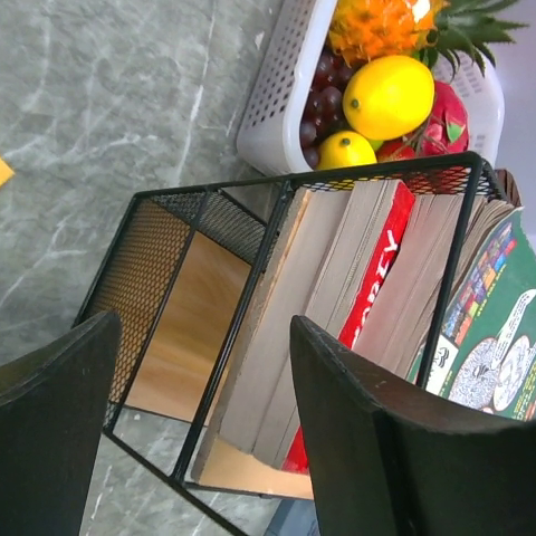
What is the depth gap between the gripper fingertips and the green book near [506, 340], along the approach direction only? I'd say 3.2cm.
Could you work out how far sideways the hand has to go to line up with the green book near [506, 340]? Roughly 14.9cm right for the green book near [506, 340].
